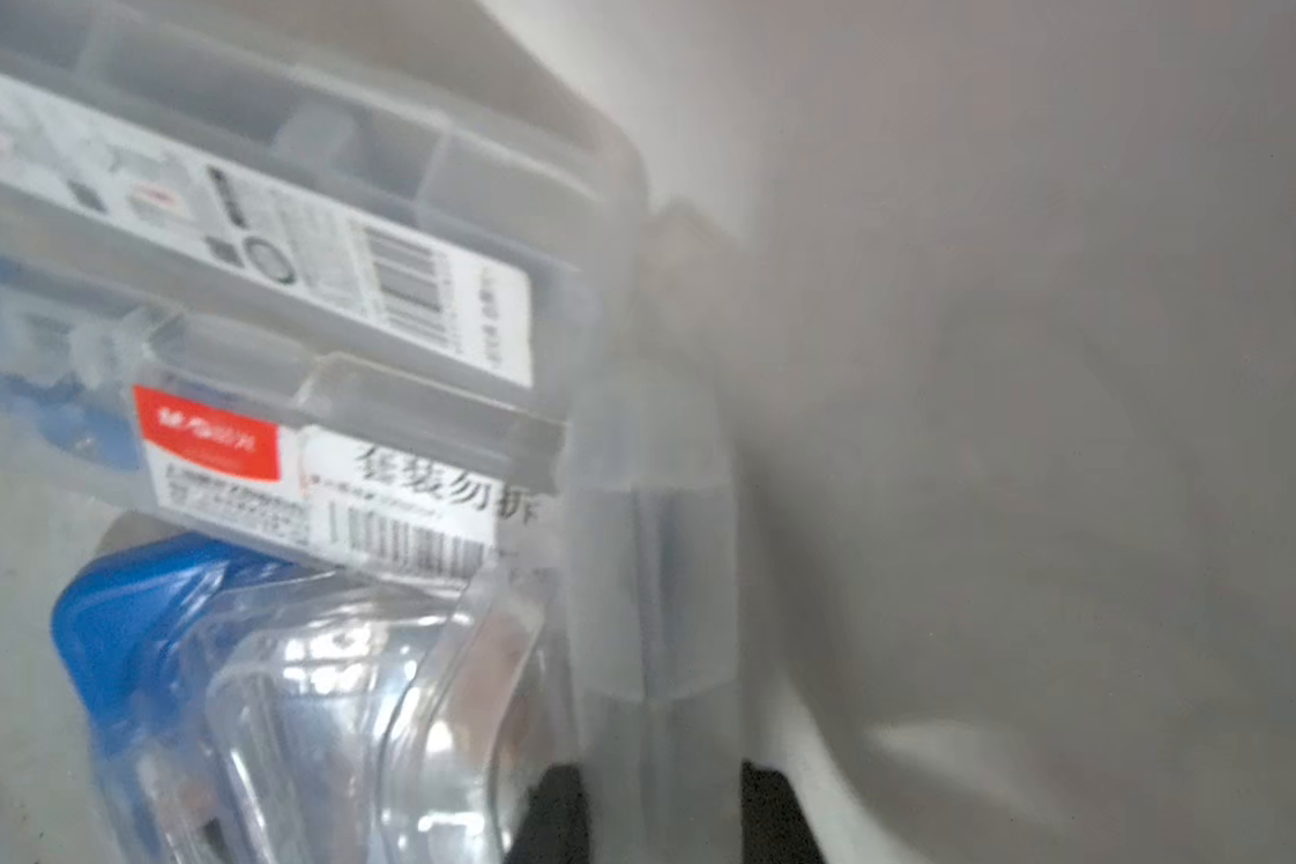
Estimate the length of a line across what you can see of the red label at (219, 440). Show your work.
Physical span ≈ 1.9 cm
Edge pixels: (139, 417), (280, 458)
Span in pixels = √((280 − 139)² + (458 − 417)²) = 147 px
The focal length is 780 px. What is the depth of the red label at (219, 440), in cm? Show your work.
Depth = focal length × physical span / span in pixels = 780 × 1.9 / 147 = 10.1 cm
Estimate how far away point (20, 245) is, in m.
0.093
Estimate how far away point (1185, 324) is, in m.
0.063
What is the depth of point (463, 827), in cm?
11.4
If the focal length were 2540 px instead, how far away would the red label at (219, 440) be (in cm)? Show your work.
Depth = focal length × physical span / span in pixels = 2540 × 1.9 / 147 = 32.8 cm
